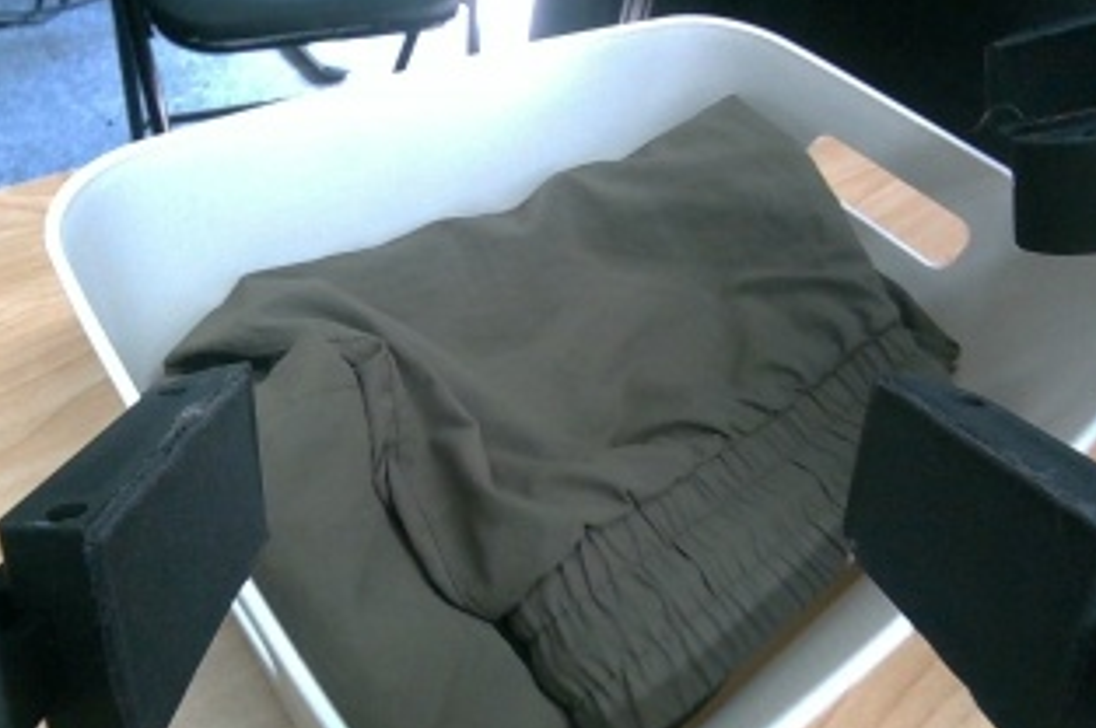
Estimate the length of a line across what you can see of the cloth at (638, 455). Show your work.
Physical span ≈ 17.4 cm
Endpoints: (428, 228), (790, 619)
Span in pixels = sqrt((790 - 428)^2 + (619 - 228)^2) = 533 px
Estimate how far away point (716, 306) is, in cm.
28.9
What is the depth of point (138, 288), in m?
0.211
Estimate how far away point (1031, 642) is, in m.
0.070
